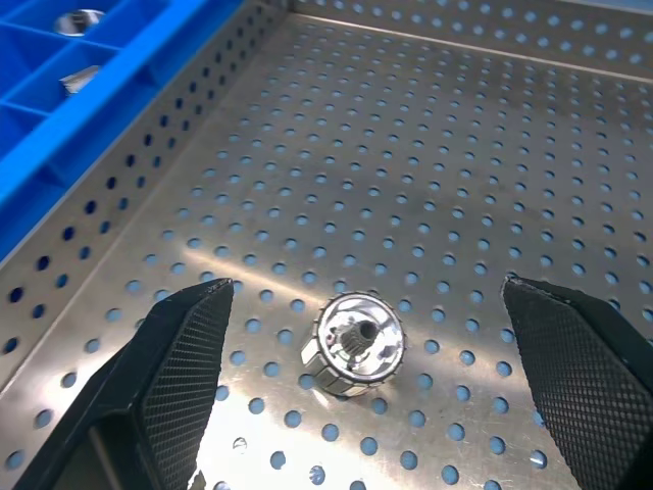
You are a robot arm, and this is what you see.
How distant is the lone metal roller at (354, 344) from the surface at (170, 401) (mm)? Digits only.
128

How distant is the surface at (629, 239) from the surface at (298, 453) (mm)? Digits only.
233

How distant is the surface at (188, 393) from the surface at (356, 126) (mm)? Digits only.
254

